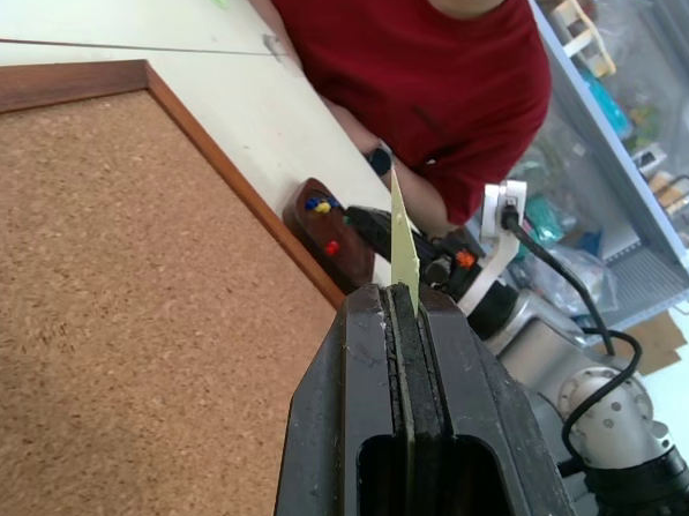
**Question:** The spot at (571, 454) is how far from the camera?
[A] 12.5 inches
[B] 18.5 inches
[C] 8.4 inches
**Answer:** [A]

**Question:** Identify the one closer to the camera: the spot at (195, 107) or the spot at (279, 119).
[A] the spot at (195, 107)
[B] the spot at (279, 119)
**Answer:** [A]

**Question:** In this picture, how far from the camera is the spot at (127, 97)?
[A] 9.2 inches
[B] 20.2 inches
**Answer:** [A]

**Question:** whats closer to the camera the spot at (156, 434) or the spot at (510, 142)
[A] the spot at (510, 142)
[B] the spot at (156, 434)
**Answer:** [B]

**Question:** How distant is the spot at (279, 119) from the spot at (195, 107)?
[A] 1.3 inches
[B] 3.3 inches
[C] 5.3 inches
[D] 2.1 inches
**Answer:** [C]

